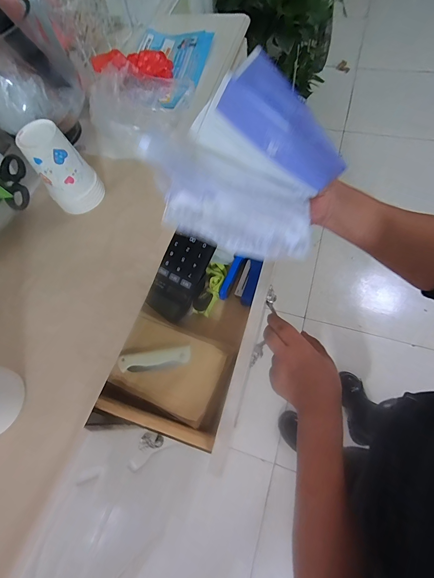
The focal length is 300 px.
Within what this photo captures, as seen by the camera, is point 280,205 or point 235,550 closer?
point 280,205

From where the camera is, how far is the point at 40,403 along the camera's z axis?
12.84 inches

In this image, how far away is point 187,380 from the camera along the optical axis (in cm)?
39.6

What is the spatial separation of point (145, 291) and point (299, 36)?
118.1 cm

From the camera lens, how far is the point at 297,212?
278 mm

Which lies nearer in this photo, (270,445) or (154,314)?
(154,314)

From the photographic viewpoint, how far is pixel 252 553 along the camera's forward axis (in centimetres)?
106.6

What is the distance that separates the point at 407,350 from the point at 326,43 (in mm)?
2144

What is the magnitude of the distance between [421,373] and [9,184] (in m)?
1.429

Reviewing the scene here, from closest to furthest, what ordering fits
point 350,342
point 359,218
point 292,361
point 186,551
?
point 359,218
point 292,361
point 186,551
point 350,342

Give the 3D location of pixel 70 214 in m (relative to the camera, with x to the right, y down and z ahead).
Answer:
(-0.214, -0.110, 0.425)

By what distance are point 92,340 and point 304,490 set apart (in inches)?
11.23

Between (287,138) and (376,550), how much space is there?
43.7 centimetres

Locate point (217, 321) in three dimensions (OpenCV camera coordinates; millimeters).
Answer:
(0, 51, 471)

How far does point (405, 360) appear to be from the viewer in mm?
1236

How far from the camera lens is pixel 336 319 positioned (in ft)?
4.484

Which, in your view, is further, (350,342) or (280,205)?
(350,342)

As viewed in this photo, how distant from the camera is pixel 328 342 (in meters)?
1.284

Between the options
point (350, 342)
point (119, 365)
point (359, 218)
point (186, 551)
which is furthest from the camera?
point (350, 342)

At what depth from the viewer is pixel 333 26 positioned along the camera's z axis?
2.026 meters

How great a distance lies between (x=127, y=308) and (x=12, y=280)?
177mm

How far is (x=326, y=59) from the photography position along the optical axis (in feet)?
6.976

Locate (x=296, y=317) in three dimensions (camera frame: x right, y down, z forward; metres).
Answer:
(0.368, 0.130, 1.383)
